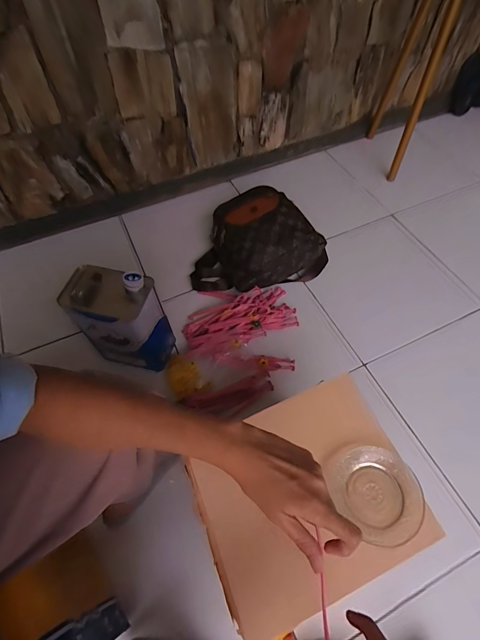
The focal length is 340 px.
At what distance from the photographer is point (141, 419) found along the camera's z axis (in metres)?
0.31

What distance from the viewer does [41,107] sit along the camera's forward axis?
0.78 m

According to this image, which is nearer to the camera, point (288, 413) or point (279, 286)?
point (288, 413)

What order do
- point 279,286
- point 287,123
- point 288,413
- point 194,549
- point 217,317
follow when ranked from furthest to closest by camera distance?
point 287,123
point 279,286
point 217,317
point 194,549
point 288,413

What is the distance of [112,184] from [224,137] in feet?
1.22

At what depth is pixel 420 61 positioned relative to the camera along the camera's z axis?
1.10m

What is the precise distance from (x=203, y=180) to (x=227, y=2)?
44.2cm

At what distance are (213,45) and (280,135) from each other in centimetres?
35.4

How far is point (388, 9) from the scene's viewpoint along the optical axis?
96.6cm

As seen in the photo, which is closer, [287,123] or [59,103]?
[59,103]

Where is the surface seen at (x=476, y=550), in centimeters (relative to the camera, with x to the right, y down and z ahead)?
(42.5, 41.5, 60.2)

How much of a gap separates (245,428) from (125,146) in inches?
35.86

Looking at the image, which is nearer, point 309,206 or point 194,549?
point 194,549

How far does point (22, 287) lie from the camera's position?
107.0cm

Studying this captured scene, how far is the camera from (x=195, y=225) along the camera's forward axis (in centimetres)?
114.2

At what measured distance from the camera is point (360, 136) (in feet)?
4.00

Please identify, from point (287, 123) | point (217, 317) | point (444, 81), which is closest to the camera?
point (217, 317)

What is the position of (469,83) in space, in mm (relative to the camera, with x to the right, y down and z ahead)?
(847, -871, 1236)

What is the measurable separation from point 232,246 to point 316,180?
22.69 inches

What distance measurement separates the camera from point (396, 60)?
108.4 cm

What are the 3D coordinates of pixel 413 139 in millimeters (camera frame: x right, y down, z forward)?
(627, -653, 1212)

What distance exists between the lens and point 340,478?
17.90 inches

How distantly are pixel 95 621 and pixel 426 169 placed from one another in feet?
4.74
